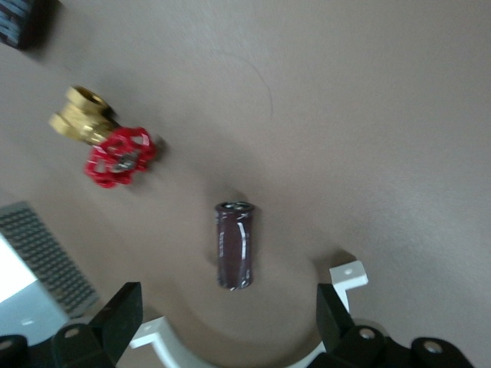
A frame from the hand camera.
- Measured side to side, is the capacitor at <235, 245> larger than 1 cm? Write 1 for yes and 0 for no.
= 1
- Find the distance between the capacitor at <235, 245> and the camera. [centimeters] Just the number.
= 22.1
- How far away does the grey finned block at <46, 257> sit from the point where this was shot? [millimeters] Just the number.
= 244
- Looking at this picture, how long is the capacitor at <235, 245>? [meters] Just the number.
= 0.068
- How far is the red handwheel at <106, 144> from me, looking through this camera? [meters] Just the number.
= 0.189
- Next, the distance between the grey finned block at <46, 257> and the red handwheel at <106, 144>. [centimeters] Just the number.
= 12.7
